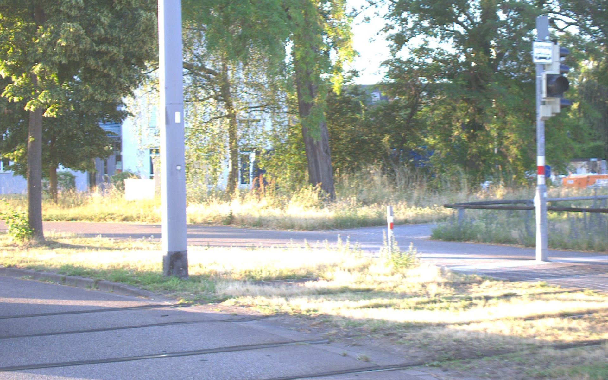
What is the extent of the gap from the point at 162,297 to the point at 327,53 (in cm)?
1875

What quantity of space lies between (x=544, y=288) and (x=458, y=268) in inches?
85.0

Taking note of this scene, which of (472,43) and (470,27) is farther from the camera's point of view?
(470,27)

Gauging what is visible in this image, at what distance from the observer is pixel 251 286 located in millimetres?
13696

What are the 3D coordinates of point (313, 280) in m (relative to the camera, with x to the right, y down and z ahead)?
(0.16, 1.29, 14.88)

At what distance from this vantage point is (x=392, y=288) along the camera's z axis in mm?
13851

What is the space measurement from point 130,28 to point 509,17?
15.7 metres

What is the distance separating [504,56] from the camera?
1314 inches

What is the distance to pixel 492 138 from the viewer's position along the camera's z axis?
34118mm

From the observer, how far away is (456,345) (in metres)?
9.23

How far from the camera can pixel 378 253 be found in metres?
19.1

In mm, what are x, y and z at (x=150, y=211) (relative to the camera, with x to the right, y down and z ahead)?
(-4107, 690, 29467)

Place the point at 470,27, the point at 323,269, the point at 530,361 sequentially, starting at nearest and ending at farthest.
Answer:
the point at 530,361 < the point at 323,269 < the point at 470,27

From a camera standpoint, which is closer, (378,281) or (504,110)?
(378,281)

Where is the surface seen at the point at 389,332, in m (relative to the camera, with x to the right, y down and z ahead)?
(0.82, 1.38, 10.23)

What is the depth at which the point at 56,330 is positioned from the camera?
10523 mm

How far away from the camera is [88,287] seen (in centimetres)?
1472

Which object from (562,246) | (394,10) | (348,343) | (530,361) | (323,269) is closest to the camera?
(530,361)

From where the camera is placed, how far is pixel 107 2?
770 inches

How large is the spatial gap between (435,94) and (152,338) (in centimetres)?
2840

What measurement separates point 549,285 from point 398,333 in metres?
4.42

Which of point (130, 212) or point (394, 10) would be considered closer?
point (130, 212)

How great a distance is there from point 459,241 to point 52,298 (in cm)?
994
